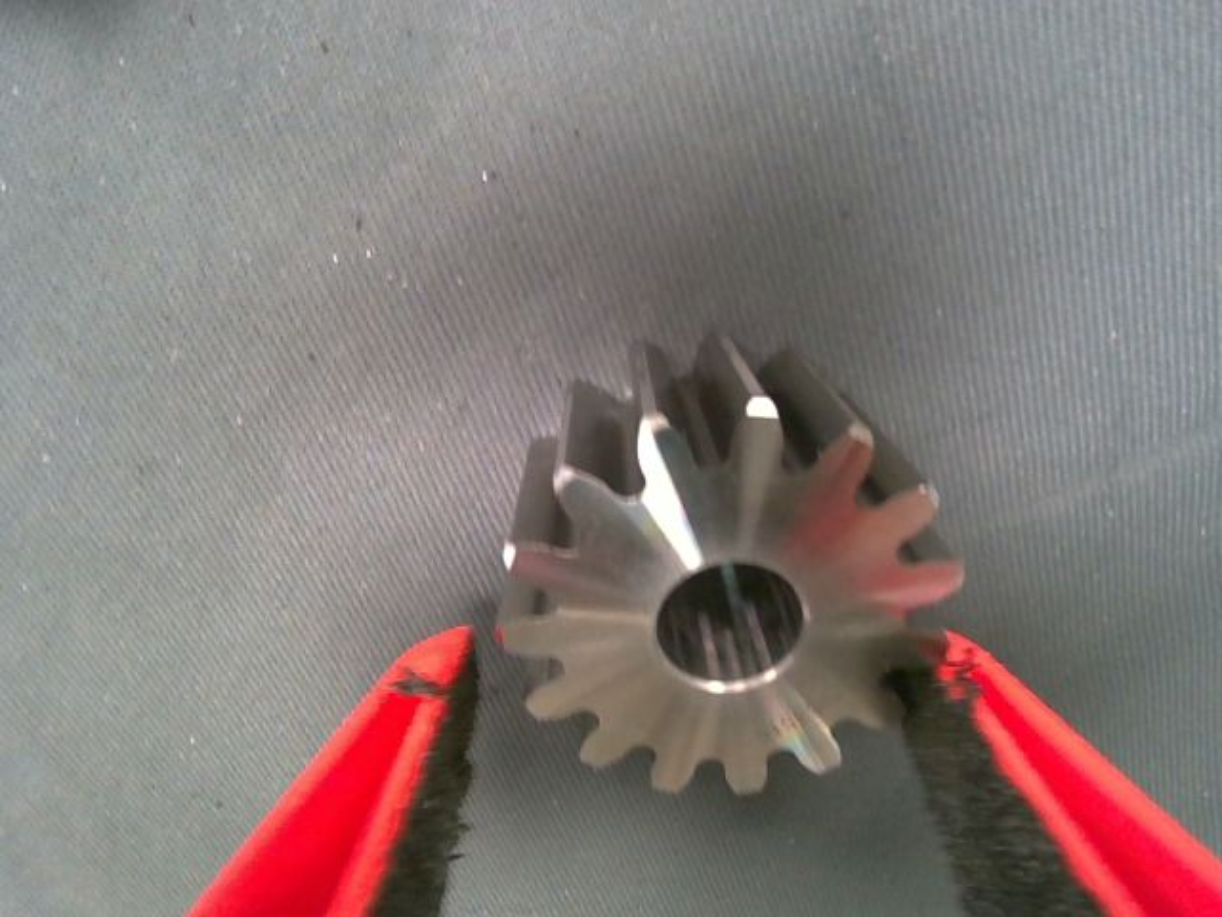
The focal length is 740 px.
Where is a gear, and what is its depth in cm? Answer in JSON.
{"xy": [722, 554], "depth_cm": 7.5}
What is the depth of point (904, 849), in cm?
13.2
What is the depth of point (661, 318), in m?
0.09
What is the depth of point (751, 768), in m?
0.09
